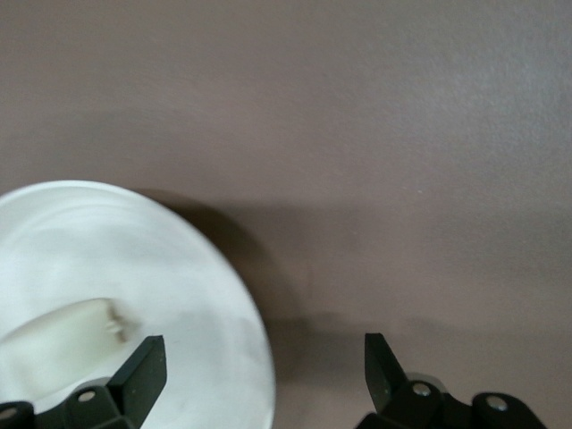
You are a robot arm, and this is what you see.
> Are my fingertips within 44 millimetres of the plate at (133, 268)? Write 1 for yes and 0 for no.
0
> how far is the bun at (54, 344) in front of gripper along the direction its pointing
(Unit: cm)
2.7 centimetres
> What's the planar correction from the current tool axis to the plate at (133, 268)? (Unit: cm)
7.5 centimetres to the left, 2.7 centimetres up
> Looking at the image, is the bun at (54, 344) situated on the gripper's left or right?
Left
